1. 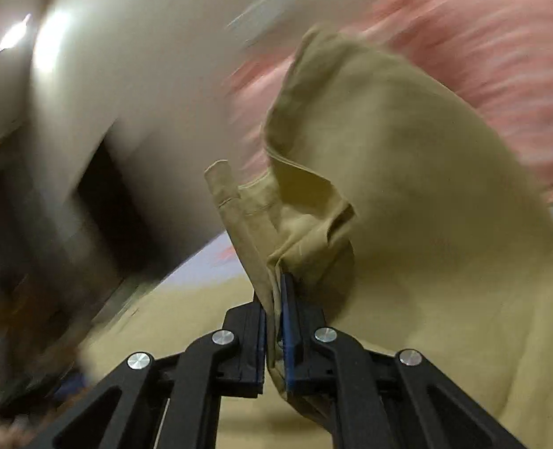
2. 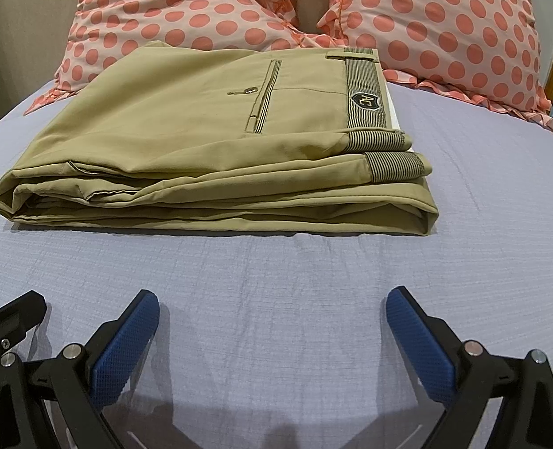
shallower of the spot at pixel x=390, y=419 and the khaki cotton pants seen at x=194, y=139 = spot at pixel x=390, y=419
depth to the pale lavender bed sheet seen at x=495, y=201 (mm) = 155
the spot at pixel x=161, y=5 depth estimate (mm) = 282
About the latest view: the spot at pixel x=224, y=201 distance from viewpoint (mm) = 135
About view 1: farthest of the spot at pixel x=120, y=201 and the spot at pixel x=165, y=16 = spot at pixel x=120, y=201
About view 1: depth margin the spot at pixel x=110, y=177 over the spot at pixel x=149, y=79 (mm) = 439
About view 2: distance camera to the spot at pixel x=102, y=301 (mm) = 110
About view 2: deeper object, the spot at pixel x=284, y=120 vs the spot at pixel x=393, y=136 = spot at pixel x=284, y=120
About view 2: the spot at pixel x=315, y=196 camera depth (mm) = 131
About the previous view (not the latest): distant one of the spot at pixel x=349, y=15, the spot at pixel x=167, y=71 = spot at pixel x=167, y=71
